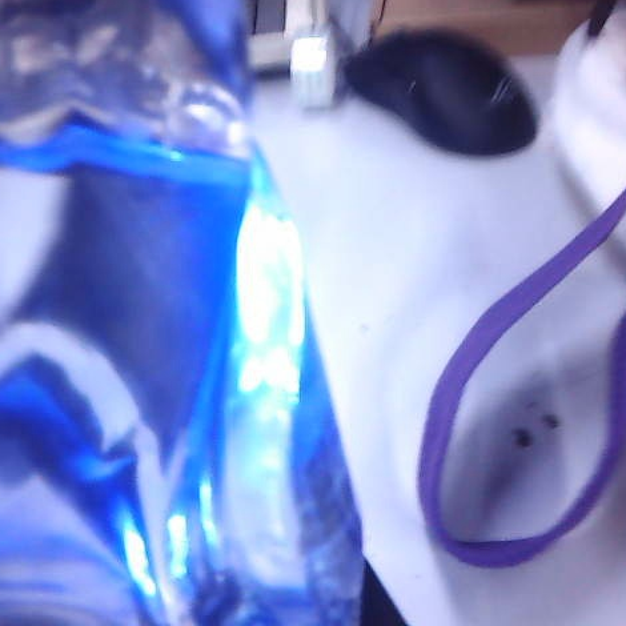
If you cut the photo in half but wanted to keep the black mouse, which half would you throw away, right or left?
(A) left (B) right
A
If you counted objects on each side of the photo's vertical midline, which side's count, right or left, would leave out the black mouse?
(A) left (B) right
A
